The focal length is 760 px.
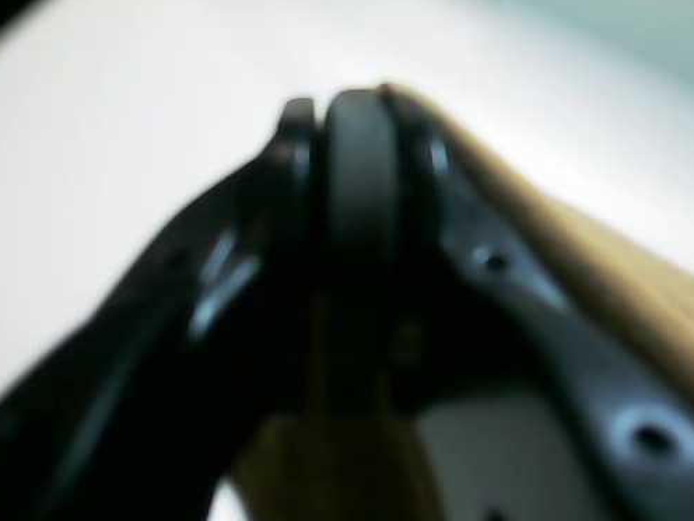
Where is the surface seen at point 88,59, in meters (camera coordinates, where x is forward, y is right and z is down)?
(0.412, -0.144, -0.112)

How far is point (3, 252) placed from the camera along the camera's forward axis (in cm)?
33.2

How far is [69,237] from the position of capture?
34.5cm

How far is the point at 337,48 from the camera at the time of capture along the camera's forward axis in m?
0.478

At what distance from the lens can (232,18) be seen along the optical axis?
0.469m

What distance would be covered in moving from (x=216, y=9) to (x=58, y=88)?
12.5 centimetres

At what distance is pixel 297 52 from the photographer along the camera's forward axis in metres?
0.465

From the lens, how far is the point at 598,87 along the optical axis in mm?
536

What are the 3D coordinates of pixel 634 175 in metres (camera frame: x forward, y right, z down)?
(0.484, 0.182, -0.055)

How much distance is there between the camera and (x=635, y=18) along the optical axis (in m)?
0.580

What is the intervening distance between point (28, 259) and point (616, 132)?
14.70 inches

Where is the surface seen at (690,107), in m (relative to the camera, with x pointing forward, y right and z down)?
(0.554, 0.252, -0.113)

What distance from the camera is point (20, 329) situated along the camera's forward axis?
314 millimetres

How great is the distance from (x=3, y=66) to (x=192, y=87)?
0.327ft

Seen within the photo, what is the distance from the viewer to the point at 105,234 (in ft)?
1.153
